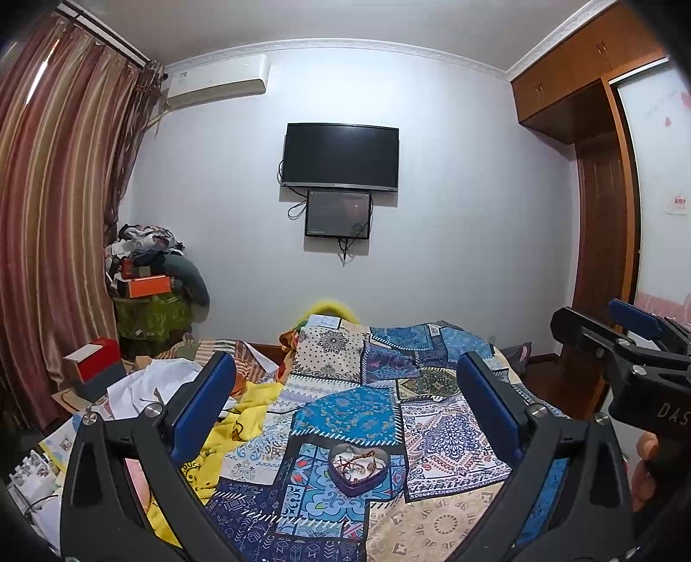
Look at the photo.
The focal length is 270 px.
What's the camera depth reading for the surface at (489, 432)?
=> about 0.3 ft
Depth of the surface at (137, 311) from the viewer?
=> about 4.0 ft
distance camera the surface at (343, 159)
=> about 5.0 ft
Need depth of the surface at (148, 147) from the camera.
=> about 5.0 ft
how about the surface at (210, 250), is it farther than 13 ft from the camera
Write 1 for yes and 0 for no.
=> 0
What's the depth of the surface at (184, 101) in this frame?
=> about 4.8 ft
